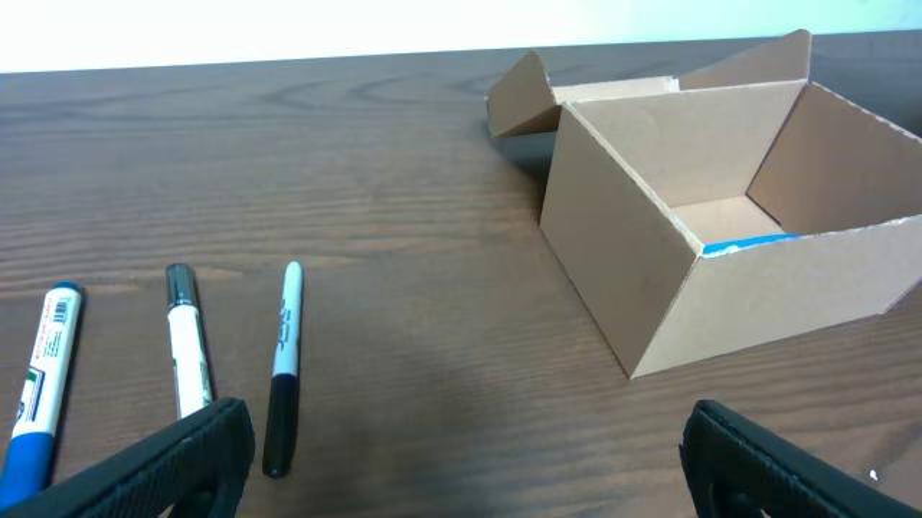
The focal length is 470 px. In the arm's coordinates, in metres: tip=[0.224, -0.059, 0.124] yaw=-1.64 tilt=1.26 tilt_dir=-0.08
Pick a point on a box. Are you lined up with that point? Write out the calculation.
Box: pixel (757, 166)
Going straight down, the gripper lands: below the picture
Gap right in the picture ~ 0.237 m
Gap up in the picture ~ 0.277 m
Picture right, in the arm's axes = (cos(yaw), sin(yaw)) = (cos(-1.64), sin(-1.64)) = (-0.069, -0.998)
Picture up, in the arm's axes = (-sin(yaw), cos(yaw)) = (0.998, -0.069)
Move = gap right * picture right + gap up * picture up = 0.237 * (-0.069, -0.998) + 0.277 * (0.998, -0.069) = (0.260, -0.256) m
Goal = tip + move = (0.224, -0.059) + (0.260, -0.256) = (0.484, -0.315) m
Distance to move = sqrt(0.260**2 + (-0.256)**2) = 0.365 m
Lined up (within 0.02 m)? 0.365 >= 0.02, so no
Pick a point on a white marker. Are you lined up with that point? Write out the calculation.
White marker: pixel (190, 364)
Going straight down, the gripper lands: below the picture
Gap right in the picture ~ -0.134 m
Gap up in the picture ~ 0.089 m
Picture right, in the arm's axes = (cos(yaw), sin(yaw)) = (cos(-1.64), sin(-1.64)) = (-0.069, -0.998)
Picture up, in the arm's axes = (-sin(yaw), cos(yaw)) = (0.998, -0.069)
Move = gap right * picture right + gap up * picture up = -0.134 * (-0.069, -0.998) + 0.089 * (0.998, -0.069) = (0.098, 0.128) m
Goal = tip + move = (0.224, -0.059) + (0.098, 0.128) = (0.322, 0.069) m
Distance to move = sqrt(0.098**2 + 0.128**2) = 0.161 m
Lined up (within 0.02 m)? 0.161 >= 0.02, so no
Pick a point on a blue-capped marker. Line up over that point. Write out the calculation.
Blue-capped marker: pixel (33, 474)
Going straight down, the gripper lands: below the picture
Gap right in the picture ~ -0.181 m
Gap up in the picture ~ 0.035 m
Picture right, in the arm's axes = (cos(yaw), sin(yaw)) = (cos(-1.64), sin(-1.64)) = (-0.069, -0.998)
Picture up, in the arm's axes = (-sin(yaw), cos(yaw)) = (0.998, -0.069)
Move = gap right * picture right + gap up * picture up = -0.181 * (-0.069, -0.998) + 0.035 * (0.998, -0.069) = (0.047, 0.178) m
Goal = tip + move = (0.224, -0.059) + (0.047, 0.178) = (0.271, 0.119) m
Distance to move = sqrt(0.047**2 + 0.178**2) = 0.184 m
Lined up already (within 0.02 m)? 0.184 >= 0.02, so no
